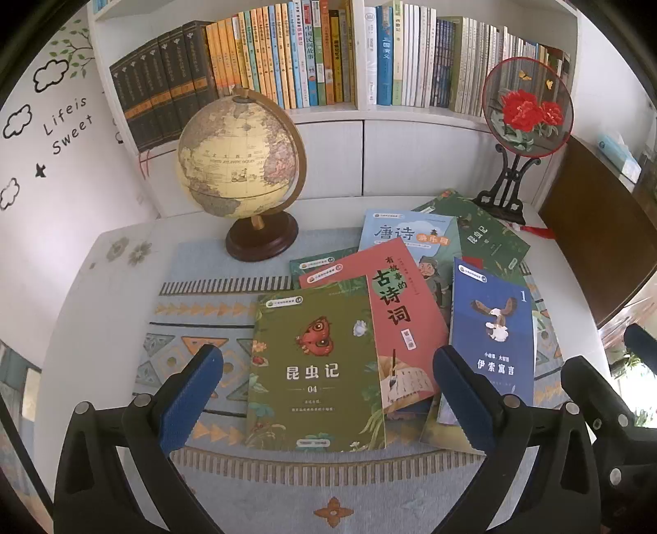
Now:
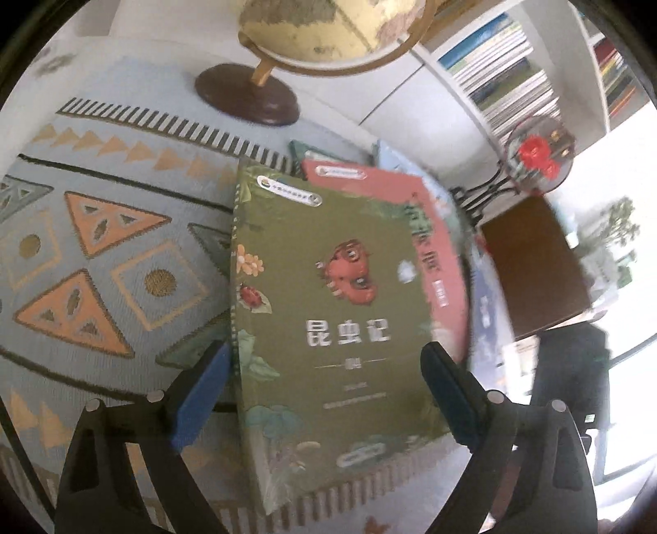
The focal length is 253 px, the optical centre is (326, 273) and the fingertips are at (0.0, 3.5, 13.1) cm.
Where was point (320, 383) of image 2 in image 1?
[290, 397]
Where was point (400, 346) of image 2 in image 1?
[347, 380]
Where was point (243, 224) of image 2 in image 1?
[257, 331]
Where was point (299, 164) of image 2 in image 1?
[295, 278]
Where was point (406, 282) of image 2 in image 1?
[359, 335]
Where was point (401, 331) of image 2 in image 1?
[348, 370]
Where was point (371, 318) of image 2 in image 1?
[327, 363]
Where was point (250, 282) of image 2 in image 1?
[259, 354]
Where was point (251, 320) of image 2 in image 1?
[257, 369]
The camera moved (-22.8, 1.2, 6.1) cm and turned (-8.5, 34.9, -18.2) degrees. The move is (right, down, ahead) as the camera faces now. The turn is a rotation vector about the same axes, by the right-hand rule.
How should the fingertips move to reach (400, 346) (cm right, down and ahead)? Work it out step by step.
Same point in image 1: (347, 380)
Lens distortion: small
Without the rotation = (347, 380) rotated by (8.5, -34.9, 18.2) degrees = (149, 328)
Parallax in x = 149 - 400 = -251 px
Pixels from centre = 149 - 326 = -177 px
Depth = (focal length × move right - pixels from centre × move ahead) / parallax = (253 × (-22.8) - (-177) × 6.1) / (-251) = (-5768.4 - (-1079.7)) / (-251) = -4688.7 / (-251) = 18.7 cm
Right of the camera ≈ 5.9 cm
Down from the camera ≈ 5.7 cm
Offset = (right, down, depth) - fingertips = (5.9, 5.7, 18.7) - (0.0, 3.5, 13.1) = (5.9, 2.2, 5.6) cm
Between the fingers? no
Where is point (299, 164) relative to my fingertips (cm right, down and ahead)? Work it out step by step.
Same point in image 1: (295, 278)
Lens distortion: small
Without the rotation = (295, 278) rotated by (8.5, -34.9, 18.2) degrees = (108, 191)
Parallax in x = 108 - 299 = -191 px
Pixels from centre = 108 - 326 = -218 px
Depth = (focal length × move right - pixels from centre × move ahead) / parallax = (253 × (-22.8) - (-218) × 6.1) / (-191) = (-5768.4 - (-1329.8)) / (-191) = -4438.6 / (-191) = 23.2 cm
Right of the camera ≈ -2.7 cm
Down from the camera ≈ -10.8 cm
Offset = (right, down, depth) - fingertips = (-2.7, -10.8, 23.2) - (0.0, 3.5, 13.1) = (-2.7, -14.3, 10.1) cm
Between the fingers? no
